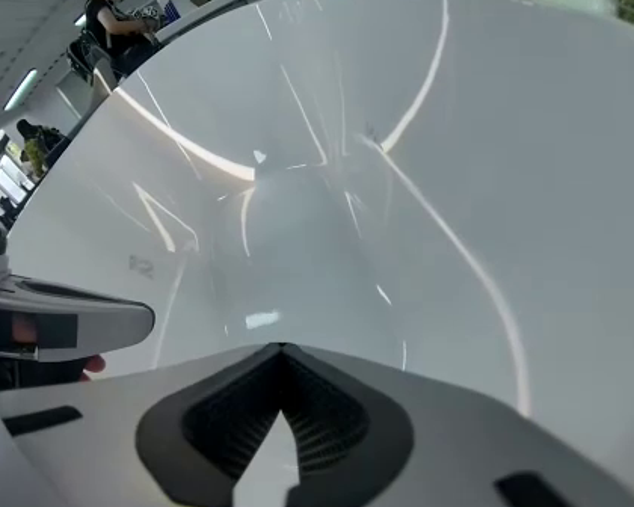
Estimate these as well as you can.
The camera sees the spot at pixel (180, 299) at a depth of 42.9 cm.
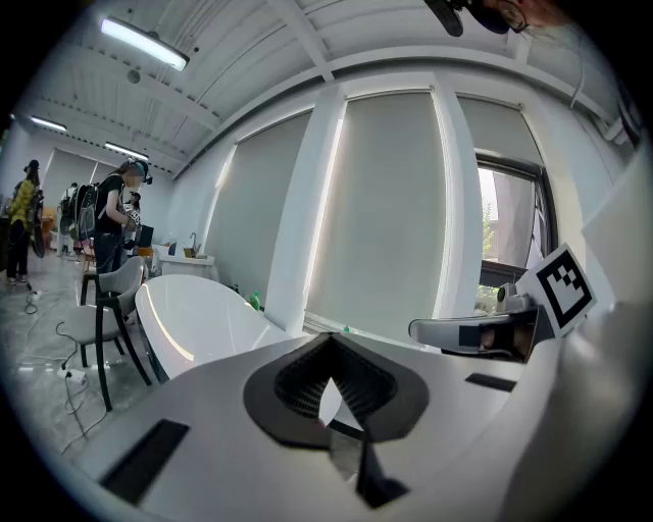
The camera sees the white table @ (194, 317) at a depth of 83.3 cm.
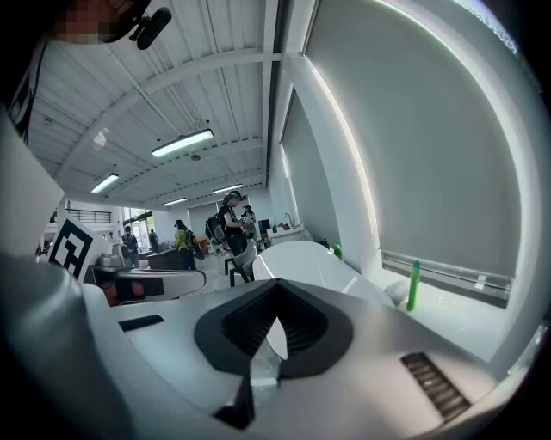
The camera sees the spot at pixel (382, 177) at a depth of 60.5 cm.
